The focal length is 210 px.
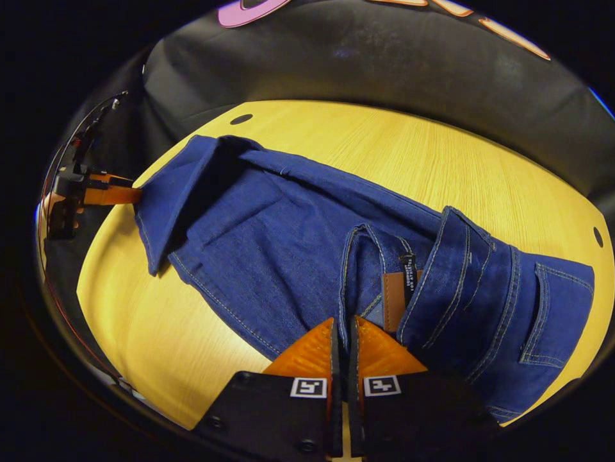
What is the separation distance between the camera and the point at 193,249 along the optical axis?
0.635ft

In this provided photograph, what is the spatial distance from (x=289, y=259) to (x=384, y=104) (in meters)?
0.411

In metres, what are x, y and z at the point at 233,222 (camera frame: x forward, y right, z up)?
(0.203, -0.077, 0.010)

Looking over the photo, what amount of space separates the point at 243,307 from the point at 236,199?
13.5 centimetres

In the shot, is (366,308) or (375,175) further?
(375,175)

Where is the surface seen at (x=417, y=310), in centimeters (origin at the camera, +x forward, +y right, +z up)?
(10.3, 6.5, -5.6)

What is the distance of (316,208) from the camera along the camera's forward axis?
0.187 m

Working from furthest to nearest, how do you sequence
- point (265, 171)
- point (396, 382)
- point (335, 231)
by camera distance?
point (265, 171) → point (335, 231) → point (396, 382)

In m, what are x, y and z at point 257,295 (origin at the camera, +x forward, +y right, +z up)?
(0.150, -0.041, -0.056)

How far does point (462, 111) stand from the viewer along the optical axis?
0.792 feet

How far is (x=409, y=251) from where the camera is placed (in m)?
0.137

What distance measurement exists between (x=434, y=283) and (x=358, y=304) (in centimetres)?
5.5

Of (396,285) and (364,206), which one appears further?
(364,206)

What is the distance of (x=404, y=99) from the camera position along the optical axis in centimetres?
29.4

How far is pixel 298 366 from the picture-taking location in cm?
7.3

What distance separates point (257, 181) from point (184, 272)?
0.143 m

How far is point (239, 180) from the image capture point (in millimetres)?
246

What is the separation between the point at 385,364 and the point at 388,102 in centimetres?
47.1

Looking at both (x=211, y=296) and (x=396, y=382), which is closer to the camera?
(x=396, y=382)

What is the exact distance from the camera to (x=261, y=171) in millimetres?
249

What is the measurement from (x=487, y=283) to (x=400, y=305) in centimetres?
7.4

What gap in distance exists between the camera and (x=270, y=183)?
0.231 m

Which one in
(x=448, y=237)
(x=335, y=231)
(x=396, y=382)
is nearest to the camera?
(x=396, y=382)
